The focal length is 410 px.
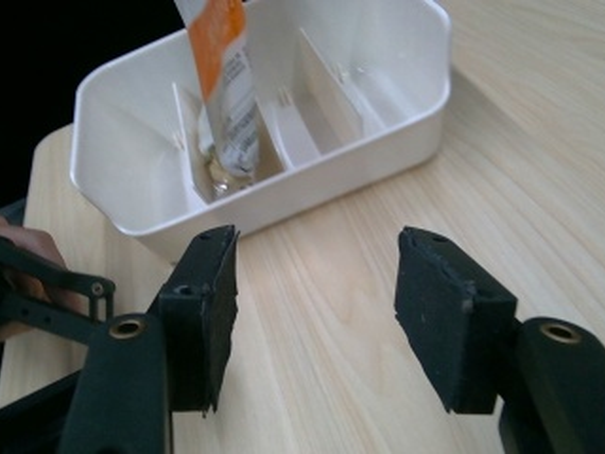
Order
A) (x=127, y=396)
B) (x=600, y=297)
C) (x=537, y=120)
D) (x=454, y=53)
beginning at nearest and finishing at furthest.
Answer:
1. (x=127, y=396)
2. (x=600, y=297)
3. (x=537, y=120)
4. (x=454, y=53)

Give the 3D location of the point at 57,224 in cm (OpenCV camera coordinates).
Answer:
(-22.0, -0.3, 35.5)

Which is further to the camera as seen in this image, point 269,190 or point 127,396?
point 269,190

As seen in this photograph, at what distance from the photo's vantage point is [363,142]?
9.63 inches

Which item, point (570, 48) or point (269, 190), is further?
point (570, 48)

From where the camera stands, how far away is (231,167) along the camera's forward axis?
24.4 cm

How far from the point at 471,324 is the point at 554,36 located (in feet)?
1.154

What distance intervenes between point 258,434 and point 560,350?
0.186 m

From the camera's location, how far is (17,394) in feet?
0.865

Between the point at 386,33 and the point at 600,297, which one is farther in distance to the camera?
the point at 386,33

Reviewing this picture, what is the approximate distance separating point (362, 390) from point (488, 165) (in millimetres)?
167

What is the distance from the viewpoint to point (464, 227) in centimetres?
25.5

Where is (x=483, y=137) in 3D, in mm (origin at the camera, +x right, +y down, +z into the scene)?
(124, -62, 292)

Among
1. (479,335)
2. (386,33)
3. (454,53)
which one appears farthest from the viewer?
(454,53)

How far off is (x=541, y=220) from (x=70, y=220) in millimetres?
361

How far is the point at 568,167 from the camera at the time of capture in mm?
261

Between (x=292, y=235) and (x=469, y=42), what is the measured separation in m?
0.231

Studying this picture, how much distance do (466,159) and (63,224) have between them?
1.095ft

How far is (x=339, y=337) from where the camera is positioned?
234 millimetres

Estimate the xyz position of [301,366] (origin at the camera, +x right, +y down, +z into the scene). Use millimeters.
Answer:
(-1, 78, 230)

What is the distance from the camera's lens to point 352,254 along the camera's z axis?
10.34 inches

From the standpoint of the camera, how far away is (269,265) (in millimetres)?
274

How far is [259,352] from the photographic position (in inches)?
9.46
